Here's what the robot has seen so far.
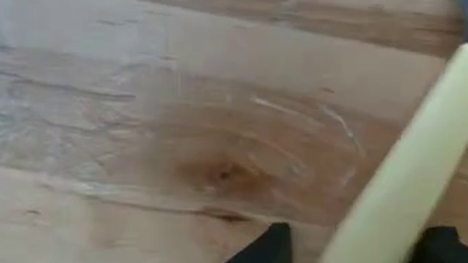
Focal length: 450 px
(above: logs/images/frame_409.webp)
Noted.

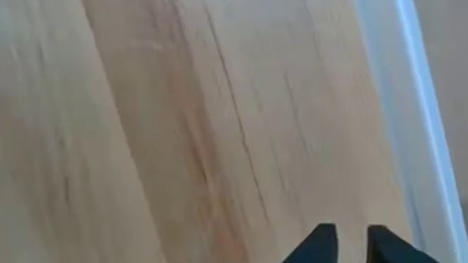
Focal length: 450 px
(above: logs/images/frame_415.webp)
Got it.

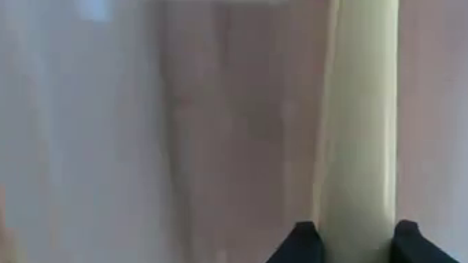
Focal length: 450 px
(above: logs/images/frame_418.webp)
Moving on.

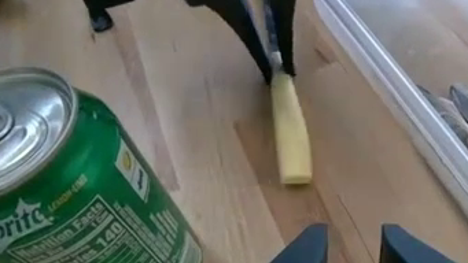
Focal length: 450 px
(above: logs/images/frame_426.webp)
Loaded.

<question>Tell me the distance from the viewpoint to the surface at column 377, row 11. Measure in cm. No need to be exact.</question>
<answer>34</answer>
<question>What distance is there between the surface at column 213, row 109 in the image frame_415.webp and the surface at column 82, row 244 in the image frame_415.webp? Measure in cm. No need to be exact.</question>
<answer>7</answer>
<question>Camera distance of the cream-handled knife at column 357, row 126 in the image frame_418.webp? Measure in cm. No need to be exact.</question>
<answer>9</answer>
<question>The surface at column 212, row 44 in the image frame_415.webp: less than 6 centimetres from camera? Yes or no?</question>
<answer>No</answer>
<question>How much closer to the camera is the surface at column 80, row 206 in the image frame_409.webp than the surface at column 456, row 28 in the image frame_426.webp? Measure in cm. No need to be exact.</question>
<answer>20</answer>
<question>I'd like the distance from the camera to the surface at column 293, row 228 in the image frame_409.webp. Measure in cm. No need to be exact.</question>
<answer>10</answer>
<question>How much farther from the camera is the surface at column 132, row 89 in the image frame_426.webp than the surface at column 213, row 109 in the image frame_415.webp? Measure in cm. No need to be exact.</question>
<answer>19</answer>
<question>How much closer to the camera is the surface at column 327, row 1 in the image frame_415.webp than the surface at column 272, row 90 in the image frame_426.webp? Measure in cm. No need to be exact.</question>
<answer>16</answer>
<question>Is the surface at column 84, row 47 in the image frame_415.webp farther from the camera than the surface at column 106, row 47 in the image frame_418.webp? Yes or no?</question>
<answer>Yes</answer>
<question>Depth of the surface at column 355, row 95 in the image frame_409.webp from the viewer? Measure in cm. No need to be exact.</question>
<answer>9</answer>
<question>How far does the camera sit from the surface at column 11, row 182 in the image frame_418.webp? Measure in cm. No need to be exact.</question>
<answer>14</answer>
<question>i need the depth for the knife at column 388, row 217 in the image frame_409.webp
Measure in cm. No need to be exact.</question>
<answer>9</answer>
